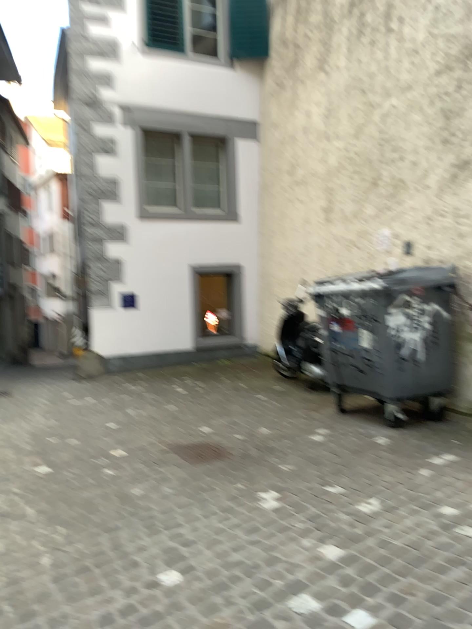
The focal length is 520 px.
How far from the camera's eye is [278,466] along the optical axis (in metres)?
3.75

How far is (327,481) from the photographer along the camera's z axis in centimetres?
336

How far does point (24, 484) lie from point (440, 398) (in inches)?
130

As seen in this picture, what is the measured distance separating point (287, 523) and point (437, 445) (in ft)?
5.35

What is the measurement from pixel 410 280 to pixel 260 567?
2.75m

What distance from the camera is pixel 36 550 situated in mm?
2869

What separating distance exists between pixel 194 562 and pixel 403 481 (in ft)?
4.75

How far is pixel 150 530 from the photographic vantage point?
294 cm

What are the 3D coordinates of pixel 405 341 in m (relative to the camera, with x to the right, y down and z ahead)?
(1.40, 0.28, 4.28)

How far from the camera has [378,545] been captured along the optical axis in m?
2.51

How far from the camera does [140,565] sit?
2594mm

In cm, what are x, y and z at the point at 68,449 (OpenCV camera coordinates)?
(-139, 119, 436)

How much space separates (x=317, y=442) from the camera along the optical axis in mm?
4238

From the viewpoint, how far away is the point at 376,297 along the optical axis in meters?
4.38

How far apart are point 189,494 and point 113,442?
1398 millimetres

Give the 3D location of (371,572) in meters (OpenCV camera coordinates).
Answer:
(0.60, 1.17, 2.29)

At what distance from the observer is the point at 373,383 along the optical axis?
4.52m
